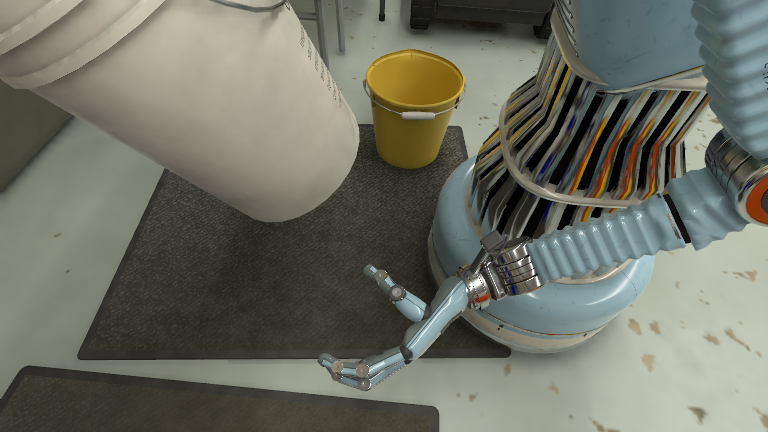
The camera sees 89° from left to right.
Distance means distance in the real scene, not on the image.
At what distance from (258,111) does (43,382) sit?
2.673 feet

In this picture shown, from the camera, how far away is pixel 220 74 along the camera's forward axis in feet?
1.318

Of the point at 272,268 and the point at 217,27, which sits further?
the point at 272,268

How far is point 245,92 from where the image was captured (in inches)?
16.95

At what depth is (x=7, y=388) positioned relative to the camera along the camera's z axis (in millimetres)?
809

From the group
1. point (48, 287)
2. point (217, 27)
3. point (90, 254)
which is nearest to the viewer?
point (217, 27)

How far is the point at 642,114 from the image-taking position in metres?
0.552

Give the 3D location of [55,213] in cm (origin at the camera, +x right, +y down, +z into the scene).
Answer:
(-91.6, -0.7, 109.3)

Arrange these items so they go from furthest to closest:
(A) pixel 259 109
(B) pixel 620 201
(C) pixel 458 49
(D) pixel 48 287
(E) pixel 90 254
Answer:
1. (C) pixel 458 49
2. (E) pixel 90 254
3. (D) pixel 48 287
4. (B) pixel 620 201
5. (A) pixel 259 109

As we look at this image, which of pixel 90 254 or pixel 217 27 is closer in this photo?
pixel 217 27

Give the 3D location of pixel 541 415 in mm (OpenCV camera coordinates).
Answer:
(327, 415, 814)

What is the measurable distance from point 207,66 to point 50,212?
1.043 m

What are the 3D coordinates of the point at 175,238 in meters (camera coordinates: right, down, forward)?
(-0.558, 0.060, 1.049)

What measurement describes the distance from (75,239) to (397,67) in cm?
102.3

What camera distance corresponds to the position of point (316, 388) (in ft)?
2.727

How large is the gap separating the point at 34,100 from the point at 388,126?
3.577 feet

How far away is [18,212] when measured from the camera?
1.090 metres

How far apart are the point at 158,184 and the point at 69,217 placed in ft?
0.778

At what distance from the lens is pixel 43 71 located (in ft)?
1.117

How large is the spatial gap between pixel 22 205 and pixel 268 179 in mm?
1037

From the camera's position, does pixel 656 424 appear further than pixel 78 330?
No

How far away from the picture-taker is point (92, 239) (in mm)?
1044

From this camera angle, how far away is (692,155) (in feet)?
4.413
